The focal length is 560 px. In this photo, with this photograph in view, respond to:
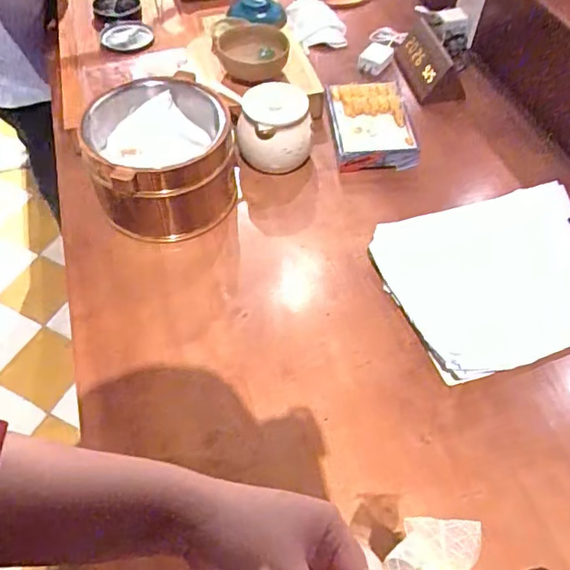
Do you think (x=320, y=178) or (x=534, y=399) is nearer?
(x=534, y=399)

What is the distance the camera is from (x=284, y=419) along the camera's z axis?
0.617m

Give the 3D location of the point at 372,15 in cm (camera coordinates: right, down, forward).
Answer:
(17.9, -55.0, 114.2)

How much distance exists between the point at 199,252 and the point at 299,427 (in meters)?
0.282

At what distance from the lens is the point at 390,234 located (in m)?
0.733

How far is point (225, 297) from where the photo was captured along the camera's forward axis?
71.2cm

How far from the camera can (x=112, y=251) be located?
761mm

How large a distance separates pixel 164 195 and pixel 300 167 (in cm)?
24.2

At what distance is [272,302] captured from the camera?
71.0 cm

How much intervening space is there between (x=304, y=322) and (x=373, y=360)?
0.314 ft

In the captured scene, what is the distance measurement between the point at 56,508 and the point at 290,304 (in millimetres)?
418

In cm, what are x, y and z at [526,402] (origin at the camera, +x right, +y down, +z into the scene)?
(27.8, 13.5, 64.3)

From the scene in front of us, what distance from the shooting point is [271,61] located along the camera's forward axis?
882 millimetres

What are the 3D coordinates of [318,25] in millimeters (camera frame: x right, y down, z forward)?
(64, -503, 1084)

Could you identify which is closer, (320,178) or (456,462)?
(456,462)

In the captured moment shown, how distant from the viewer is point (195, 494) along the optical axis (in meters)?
0.336

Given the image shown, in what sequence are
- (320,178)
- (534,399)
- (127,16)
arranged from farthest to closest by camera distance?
(127,16) > (320,178) > (534,399)

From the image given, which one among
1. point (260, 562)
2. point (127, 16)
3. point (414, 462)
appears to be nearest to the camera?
point (260, 562)

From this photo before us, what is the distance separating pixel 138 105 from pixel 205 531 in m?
0.624

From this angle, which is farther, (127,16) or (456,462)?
(127,16)

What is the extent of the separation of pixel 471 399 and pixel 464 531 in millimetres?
330

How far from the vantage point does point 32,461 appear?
1.128ft

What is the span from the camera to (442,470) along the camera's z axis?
582 millimetres
